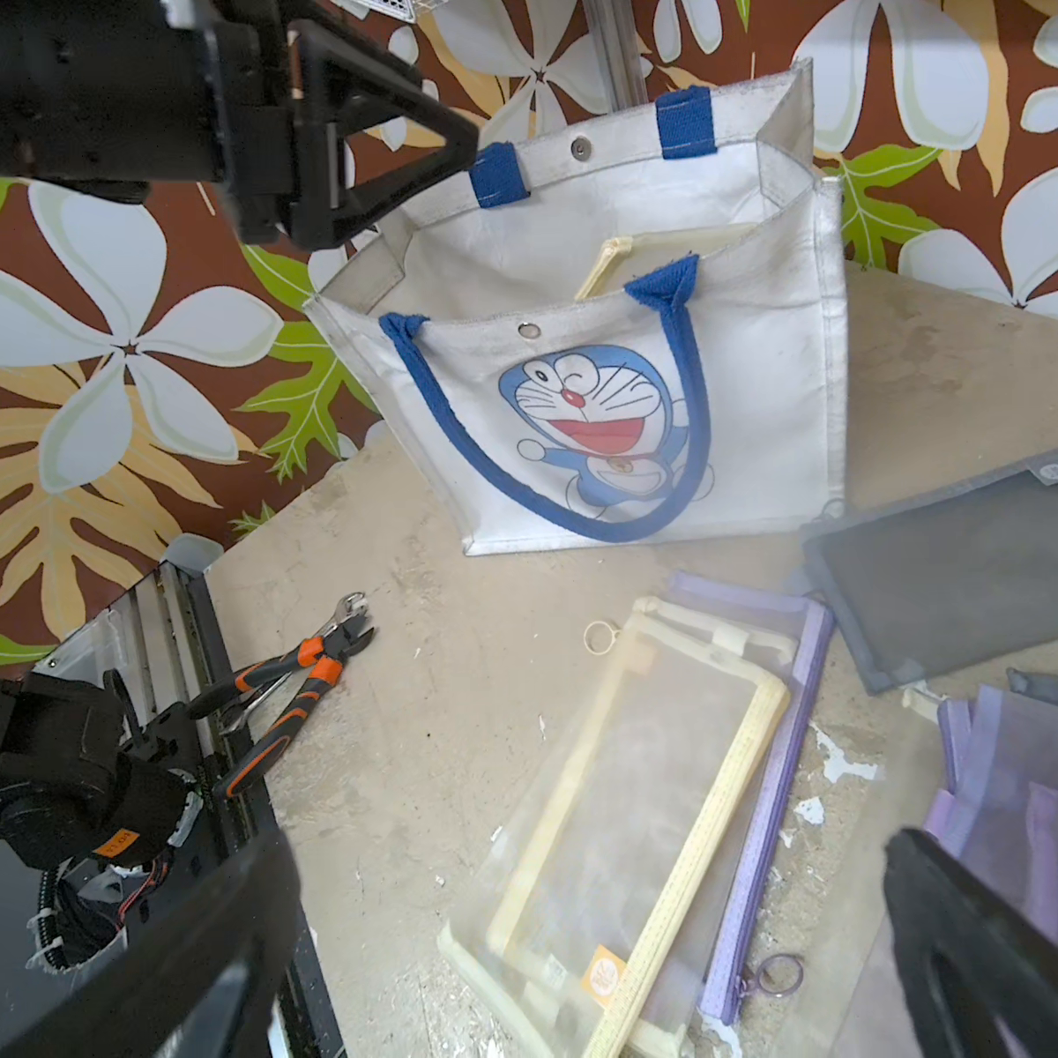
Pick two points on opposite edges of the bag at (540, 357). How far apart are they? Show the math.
True span ≈ 29.6 cm
Endpoints: (373, 399), (844, 282)
Span in pixels = sqrt((844 - 373)^2 + (399 - 282)^2) = 485 px
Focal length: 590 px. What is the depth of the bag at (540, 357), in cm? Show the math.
Depth = focal length * true span / span in pixels = 590 * 29.6 / 485 = 36.0 cm
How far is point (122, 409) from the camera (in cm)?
57.1
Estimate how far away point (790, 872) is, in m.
0.324
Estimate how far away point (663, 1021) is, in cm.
30.3
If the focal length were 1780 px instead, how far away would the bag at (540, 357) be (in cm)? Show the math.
Depth = focal length * true span / span in pixels = 1780 * 29.6 / 485 = 108.6 cm
